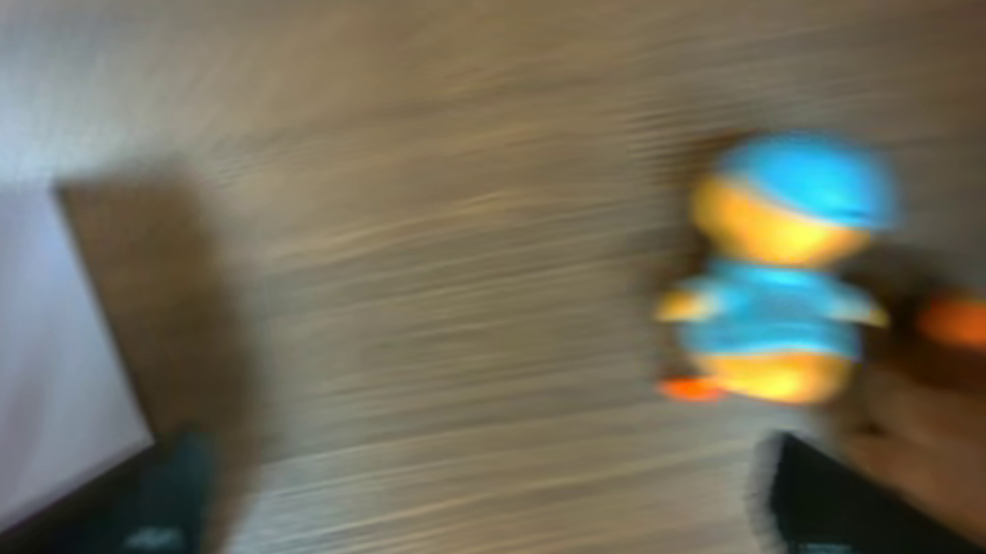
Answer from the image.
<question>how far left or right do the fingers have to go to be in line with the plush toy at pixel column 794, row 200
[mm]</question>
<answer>103 mm to the right</answer>
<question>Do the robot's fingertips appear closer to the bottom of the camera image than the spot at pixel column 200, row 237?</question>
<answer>yes</answer>
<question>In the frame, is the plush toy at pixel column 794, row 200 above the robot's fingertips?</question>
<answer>yes</answer>
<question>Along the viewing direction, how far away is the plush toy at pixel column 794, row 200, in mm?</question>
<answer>216 mm</answer>
